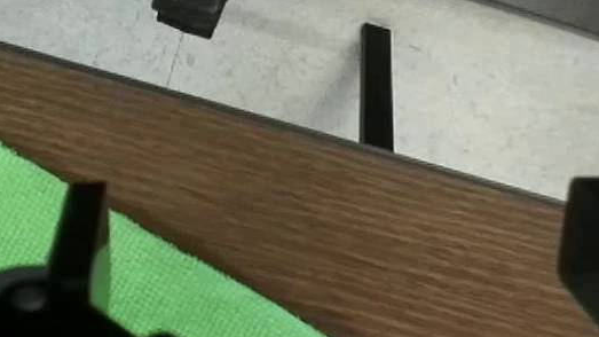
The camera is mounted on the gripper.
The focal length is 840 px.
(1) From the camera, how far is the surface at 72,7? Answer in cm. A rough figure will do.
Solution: 91 cm or so.
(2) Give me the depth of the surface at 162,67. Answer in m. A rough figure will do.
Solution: It's 0.92 m away.
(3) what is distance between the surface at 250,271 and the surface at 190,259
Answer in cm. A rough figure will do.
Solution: Around 2 cm, point to point.
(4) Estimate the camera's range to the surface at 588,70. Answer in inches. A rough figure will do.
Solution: Close to 37 in.
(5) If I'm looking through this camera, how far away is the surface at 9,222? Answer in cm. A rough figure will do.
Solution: About 26 cm from the camera.
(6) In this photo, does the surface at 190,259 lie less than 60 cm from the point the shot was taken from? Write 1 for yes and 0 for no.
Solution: 1
